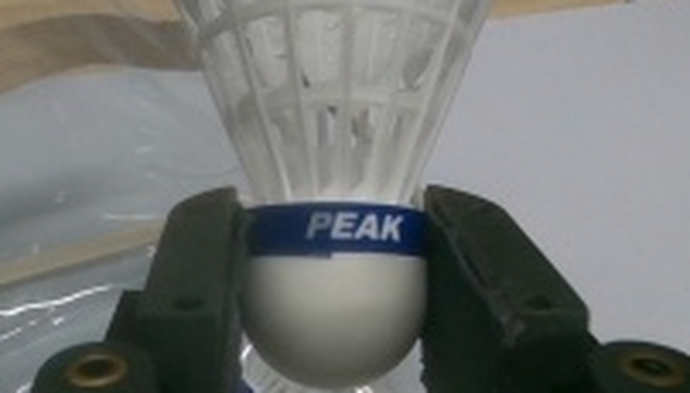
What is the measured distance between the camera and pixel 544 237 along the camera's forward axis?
0.42 m

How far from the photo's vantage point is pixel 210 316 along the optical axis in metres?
0.07

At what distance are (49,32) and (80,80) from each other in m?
0.12

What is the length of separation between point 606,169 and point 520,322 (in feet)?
1.33

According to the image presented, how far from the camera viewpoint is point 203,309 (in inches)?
2.92

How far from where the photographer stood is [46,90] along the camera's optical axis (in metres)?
0.39

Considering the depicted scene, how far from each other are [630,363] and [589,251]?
14.34 inches

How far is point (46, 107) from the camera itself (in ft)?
1.26

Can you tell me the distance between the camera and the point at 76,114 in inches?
15.25

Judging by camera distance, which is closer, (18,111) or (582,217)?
(18,111)

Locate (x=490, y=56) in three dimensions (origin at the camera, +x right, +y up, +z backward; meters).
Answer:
(0.090, 0.089, -0.484)

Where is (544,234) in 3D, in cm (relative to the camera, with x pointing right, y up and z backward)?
(10.8, -2.1, -42.3)

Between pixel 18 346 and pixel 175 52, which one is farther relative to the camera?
pixel 18 346

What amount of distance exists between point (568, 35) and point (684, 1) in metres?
0.11

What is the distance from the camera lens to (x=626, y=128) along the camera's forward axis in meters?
0.48

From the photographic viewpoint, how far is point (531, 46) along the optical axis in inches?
19.60
